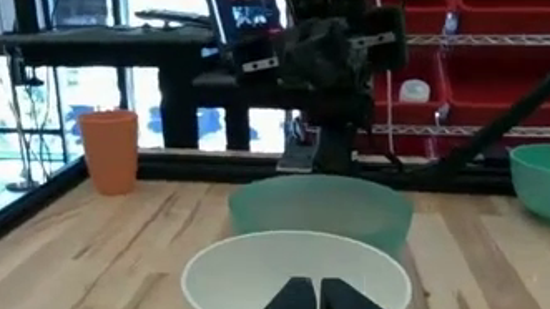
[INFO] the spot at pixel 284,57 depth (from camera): 53.7 centimeters
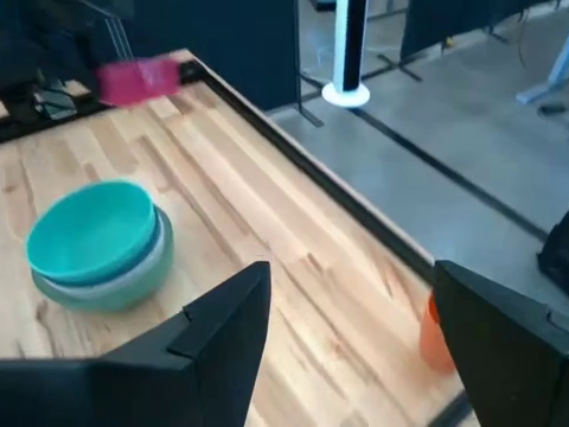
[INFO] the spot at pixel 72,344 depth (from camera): 49.2 centimeters
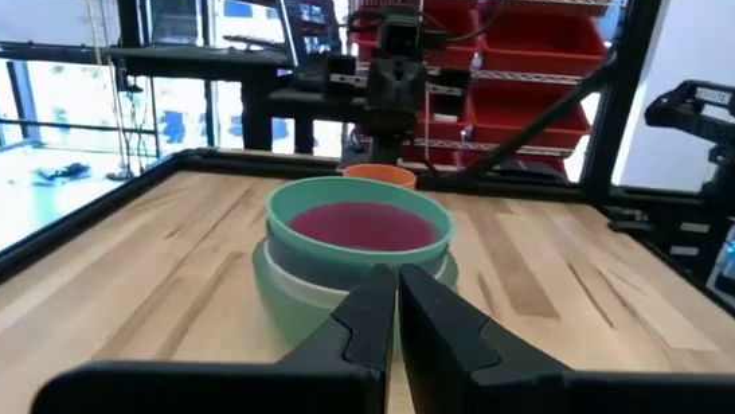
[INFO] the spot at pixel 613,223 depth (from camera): 69.7 centimeters
